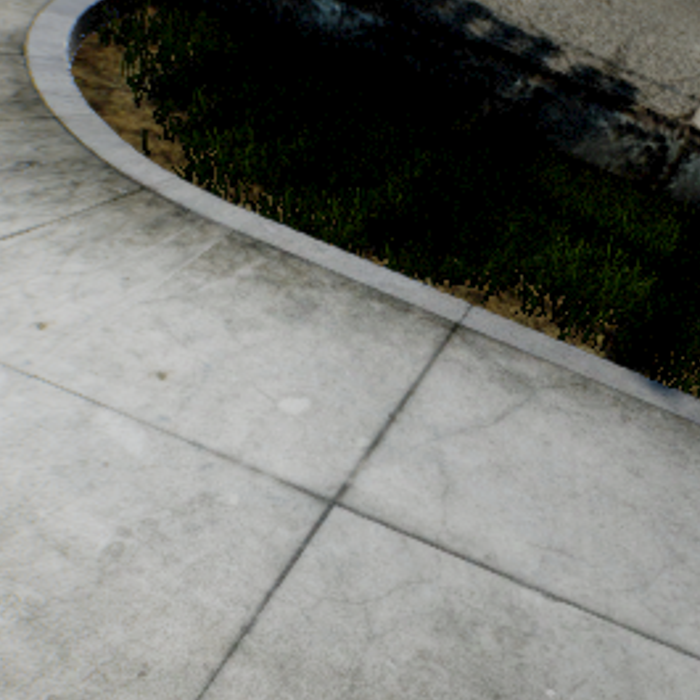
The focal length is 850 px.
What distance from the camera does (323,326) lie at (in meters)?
3.88

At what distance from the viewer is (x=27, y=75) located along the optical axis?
5223 mm

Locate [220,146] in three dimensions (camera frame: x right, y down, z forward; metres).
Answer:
(-0.66, -1.12, 5.19)

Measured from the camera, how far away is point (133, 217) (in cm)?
430

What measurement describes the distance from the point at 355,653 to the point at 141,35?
4.63 m

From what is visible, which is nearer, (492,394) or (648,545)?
(648,545)

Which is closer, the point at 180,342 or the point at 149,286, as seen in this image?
the point at 180,342

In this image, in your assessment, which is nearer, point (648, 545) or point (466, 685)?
point (466, 685)

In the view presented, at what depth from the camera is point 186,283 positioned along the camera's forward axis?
3.97 meters

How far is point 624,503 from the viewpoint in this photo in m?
3.25

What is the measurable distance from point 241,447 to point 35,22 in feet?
12.1

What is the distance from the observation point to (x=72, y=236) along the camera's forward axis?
411cm

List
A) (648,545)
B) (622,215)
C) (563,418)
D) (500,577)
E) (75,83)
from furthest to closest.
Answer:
(75,83)
(622,215)
(563,418)
(648,545)
(500,577)

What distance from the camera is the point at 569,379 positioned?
12.6 feet

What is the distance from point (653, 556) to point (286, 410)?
1538 mm

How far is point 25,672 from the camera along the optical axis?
2.47m

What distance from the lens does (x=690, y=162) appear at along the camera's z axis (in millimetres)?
5483

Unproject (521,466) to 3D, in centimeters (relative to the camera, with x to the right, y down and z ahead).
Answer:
(71, 48, 335)

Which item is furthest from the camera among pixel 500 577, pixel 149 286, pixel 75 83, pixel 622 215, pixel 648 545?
pixel 75 83

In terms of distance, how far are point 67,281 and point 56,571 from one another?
1480 millimetres

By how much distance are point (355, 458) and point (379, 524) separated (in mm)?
328

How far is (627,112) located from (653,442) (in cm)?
284

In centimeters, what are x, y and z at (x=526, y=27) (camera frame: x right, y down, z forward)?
(132, -231, 620)
